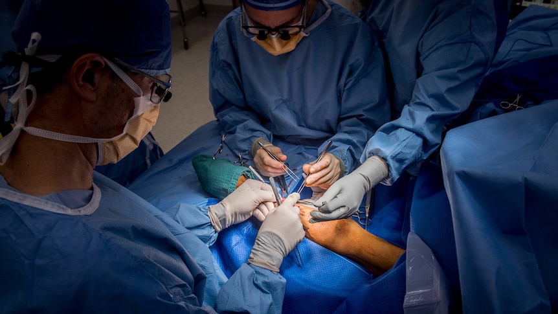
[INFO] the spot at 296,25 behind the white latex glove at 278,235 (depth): 15 cm
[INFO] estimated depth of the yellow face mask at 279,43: 109 cm
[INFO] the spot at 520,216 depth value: 67 cm
